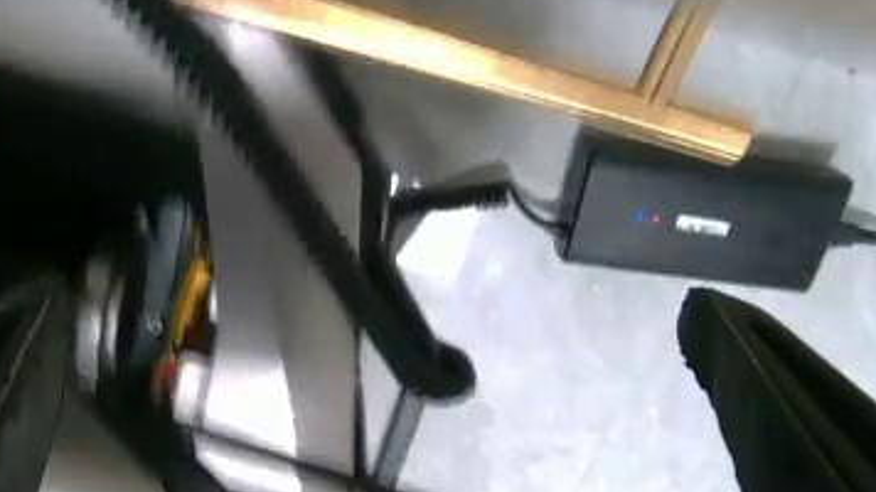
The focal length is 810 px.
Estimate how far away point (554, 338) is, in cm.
78.9
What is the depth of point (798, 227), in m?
0.685
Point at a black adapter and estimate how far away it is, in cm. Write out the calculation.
Pixel: (700, 212)
Edges: (563, 194), (841, 233)
Apparent size = √((841 − 563)² + (233 − 194)²) = 281 px
Physical size ≈ 24.5 cm
Depth = focal length × physical size / apparent size = 810 × 24.5 / 281 = 70.6 cm
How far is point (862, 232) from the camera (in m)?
0.704
